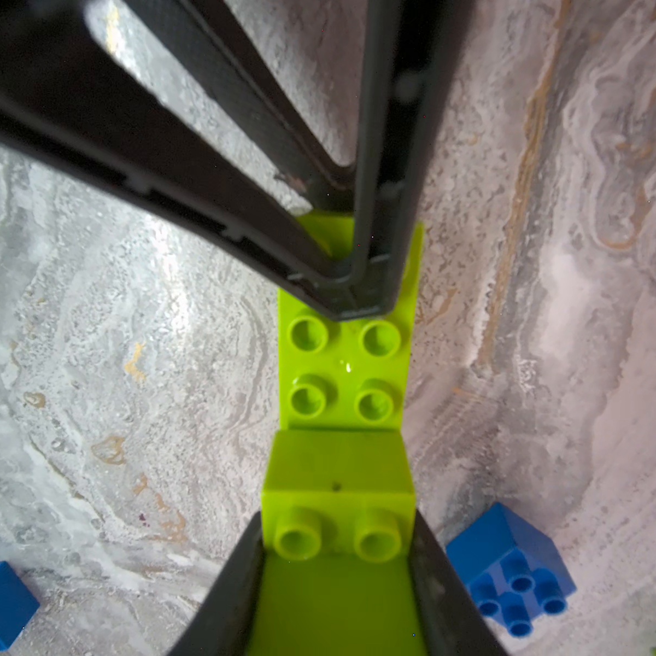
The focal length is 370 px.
[request] Confirm or deny: the square lime brick located at (339, 488) is wider than 7 cm. True or false?
[reply] false
[request] Work out how far the square lime brick located at (339, 488) is from the camera's viewpoint.
[reply] 7.8 cm
